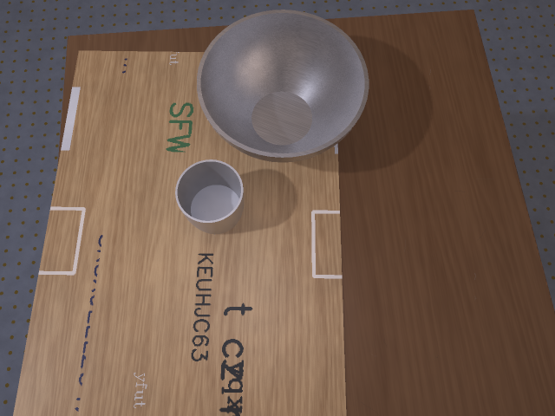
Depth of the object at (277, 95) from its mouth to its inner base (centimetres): 7.8 cm
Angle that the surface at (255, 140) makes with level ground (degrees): 46 degrees
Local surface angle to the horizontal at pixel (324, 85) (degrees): 50 degrees
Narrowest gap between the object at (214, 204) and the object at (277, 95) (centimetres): 1.8 cm
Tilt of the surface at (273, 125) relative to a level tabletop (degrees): 0 degrees
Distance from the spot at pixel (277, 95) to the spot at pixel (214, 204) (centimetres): 15.5 cm
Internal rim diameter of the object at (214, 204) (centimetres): 6.4 cm
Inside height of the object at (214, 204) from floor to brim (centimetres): 5.4 cm
